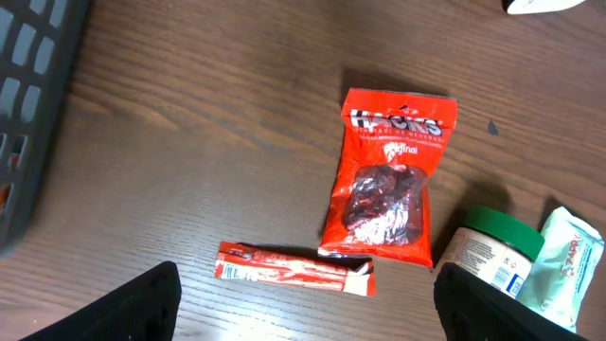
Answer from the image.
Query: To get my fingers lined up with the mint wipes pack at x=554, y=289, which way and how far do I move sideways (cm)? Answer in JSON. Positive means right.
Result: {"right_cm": 24.4}
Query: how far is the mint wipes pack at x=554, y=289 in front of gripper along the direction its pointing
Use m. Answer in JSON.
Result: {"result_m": 0.146}
